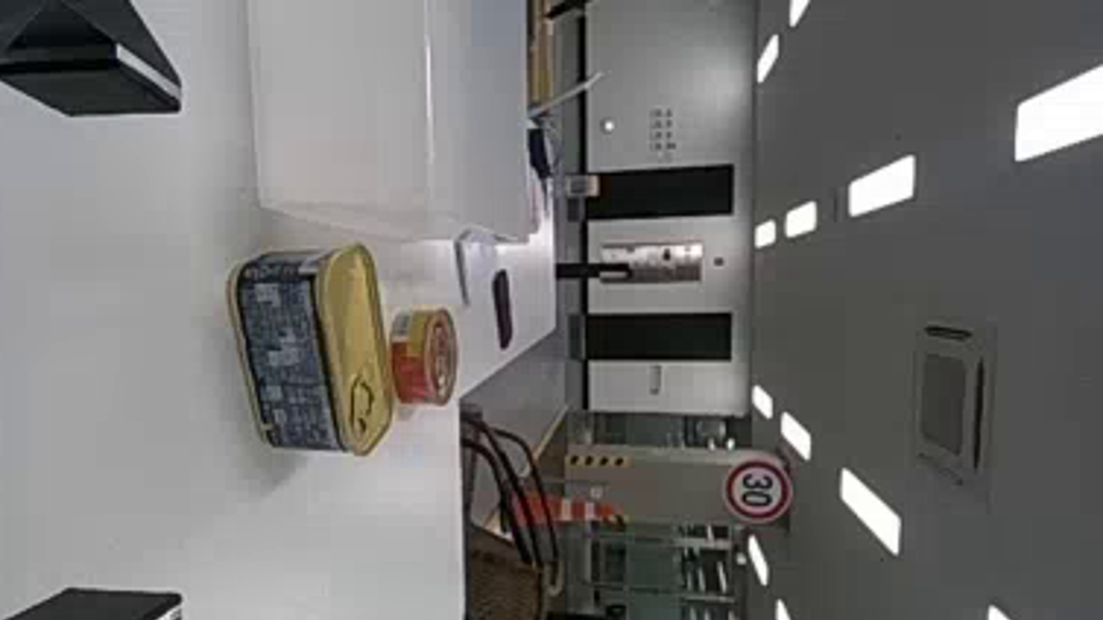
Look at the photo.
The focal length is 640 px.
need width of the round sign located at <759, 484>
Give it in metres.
Probably around 0.44 metres.
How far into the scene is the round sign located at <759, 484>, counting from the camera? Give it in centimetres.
Approximately 458 centimetres.
